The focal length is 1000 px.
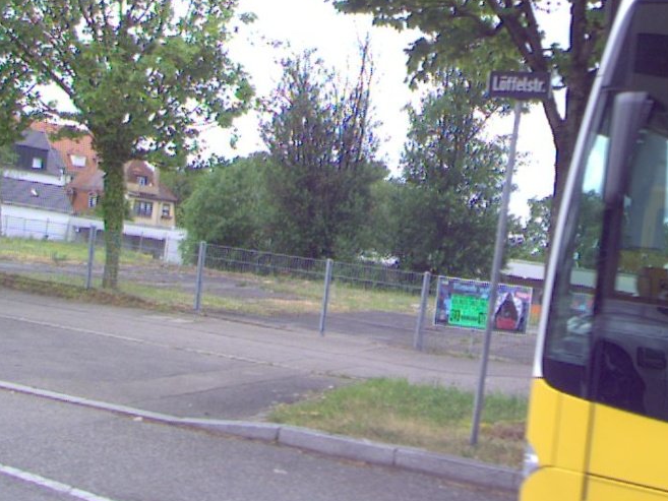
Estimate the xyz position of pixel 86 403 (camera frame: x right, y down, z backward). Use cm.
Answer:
(-211, 128, -877)

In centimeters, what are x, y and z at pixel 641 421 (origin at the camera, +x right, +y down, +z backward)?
(132, 70, -420)

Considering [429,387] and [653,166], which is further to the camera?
[429,387]

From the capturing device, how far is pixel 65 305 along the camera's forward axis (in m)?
16.8

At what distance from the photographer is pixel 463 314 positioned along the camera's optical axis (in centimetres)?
1472

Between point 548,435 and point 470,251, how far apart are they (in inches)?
1460

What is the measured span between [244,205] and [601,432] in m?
46.0

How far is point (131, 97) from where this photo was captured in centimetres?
1738

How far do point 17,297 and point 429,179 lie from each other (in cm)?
2606

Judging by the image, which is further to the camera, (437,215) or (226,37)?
(437,215)

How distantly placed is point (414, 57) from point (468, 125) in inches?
1346

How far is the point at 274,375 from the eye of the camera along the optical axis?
439 inches

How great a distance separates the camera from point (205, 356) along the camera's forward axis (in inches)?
483

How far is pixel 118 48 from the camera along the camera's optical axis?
1901cm

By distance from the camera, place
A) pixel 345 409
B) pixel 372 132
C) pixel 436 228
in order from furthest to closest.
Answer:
1. pixel 372 132
2. pixel 436 228
3. pixel 345 409

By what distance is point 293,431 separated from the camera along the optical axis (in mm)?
7811

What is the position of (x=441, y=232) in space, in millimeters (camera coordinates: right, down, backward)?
(4551, -733, -41760)

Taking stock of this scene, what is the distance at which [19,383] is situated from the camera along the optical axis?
30.9 feet

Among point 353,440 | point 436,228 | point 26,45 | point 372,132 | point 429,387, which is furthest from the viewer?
point 372,132

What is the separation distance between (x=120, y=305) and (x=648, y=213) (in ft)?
45.8

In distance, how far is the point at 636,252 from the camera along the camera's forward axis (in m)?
4.25

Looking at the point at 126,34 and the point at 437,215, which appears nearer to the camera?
the point at 126,34

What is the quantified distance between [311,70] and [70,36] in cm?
2541
